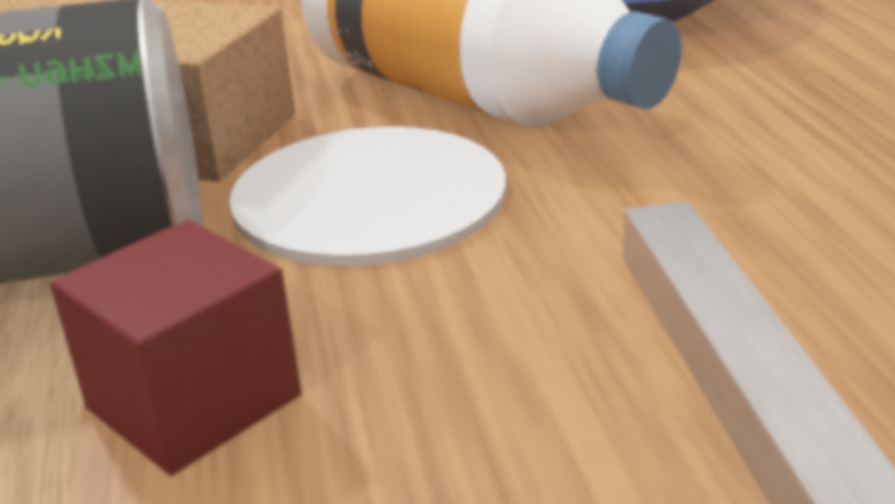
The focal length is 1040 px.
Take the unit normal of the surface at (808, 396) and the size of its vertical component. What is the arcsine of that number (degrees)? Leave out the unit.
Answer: 90
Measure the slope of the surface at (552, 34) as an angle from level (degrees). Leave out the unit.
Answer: 67
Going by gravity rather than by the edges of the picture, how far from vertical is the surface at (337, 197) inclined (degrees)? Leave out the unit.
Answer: 90
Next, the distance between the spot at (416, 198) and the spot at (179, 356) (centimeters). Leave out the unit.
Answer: 12.1
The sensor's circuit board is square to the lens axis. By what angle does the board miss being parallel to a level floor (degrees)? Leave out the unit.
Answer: 59
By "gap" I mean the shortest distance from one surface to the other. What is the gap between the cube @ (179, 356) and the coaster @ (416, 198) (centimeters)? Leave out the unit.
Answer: 4.1
